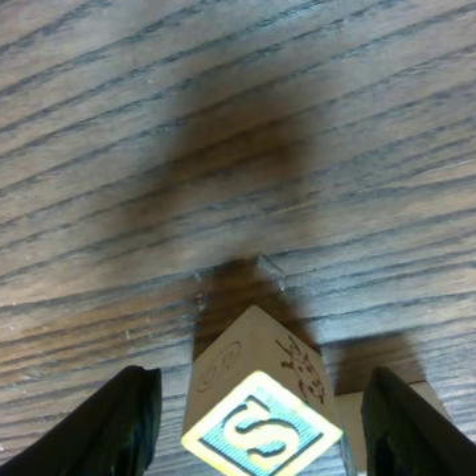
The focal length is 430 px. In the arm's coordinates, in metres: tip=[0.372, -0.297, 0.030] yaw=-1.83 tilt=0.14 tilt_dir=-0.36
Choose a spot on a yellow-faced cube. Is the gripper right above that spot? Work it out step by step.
Yellow-faced cube: at (262, 423)
Where the gripper would land: (243, 365)
Offset right in the picture ≈ 0.005 m
Offset up in the picture ≈ -0.014 m
Picture right, in the arm's axes = (cos(yaw), sin(yaw)) = (cos(-1.83), sin(-1.83)) = (-0.256, -0.967)
Picture up, in the arm's axes = (-sin(yaw), cos(yaw)) = (0.967, -0.256)
Move = offset right × picture right + offset up × picture up = 0.005 × (-0.256, -0.967) + (-0.014) × (0.967, -0.256) = (-0.015, -0.001) m
Target = tip + move = (0.372, -0.297) + (-0.015, -0.001) = (0.357, -0.298) m
Length of the move = √((-0.015)² + (-0.001)²) = 0.015 m
Lined up (within 0.02 m)? 0.015 < 0.02, so yes
